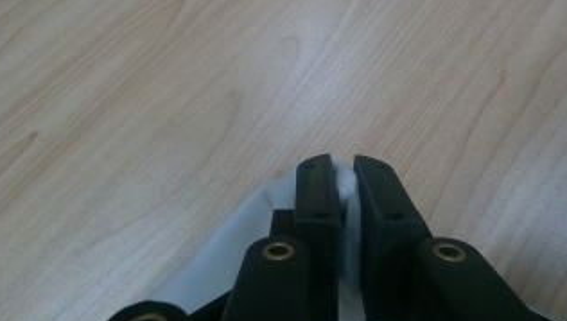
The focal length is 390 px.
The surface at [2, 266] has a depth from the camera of 16.3 centimeters.
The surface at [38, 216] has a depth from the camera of 17.0 centimeters.
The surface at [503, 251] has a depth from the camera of 15.3 centimeters.
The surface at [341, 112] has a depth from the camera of 18.0 centimeters.
